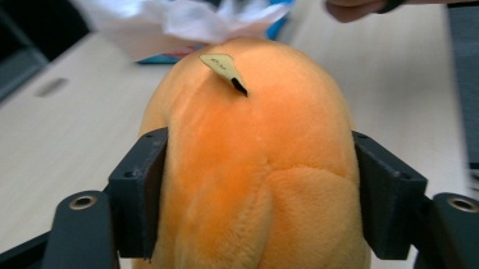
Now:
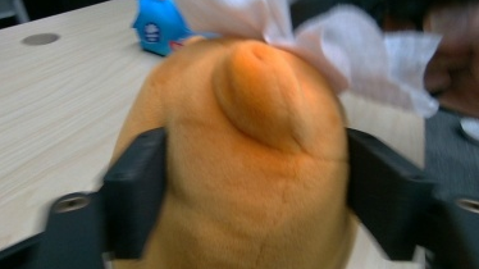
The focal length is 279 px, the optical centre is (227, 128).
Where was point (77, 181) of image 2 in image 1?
hidden
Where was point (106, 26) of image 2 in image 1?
[103, 52]
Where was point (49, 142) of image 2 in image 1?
[78, 182]
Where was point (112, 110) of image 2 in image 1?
[123, 134]
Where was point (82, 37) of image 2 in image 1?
[85, 72]
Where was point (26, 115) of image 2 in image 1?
[54, 163]
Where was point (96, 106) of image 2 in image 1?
[110, 135]
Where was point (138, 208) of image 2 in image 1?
on the gripper
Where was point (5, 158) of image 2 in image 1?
[47, 207]
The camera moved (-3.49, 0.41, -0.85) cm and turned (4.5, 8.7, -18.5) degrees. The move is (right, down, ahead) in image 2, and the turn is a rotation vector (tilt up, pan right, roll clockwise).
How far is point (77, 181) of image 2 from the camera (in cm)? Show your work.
Same point in image 1: hidden, so can't triangulate
Estimated depth: about 21.4 cm
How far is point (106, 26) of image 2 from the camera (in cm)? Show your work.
Same point in image 1: (103, 52)
Lens distortion: small
Corrected for the turn = (103, 52) rotated by (-4.5, -8.7, 18.5) degrees = (83, 26)
Parallax in x = 83 - 106 = -23 px
Pixels from centre = 83 - 227 = -144 px
Depth = (focal length * move right - pixels from centre * move ahead) / parallax = (279 * (-3.49) - (-144) * (-0.85)) / (-23) = (-973.71 - 122.4) / (-23) = -1096.11 / (-23) = 47.7 cm
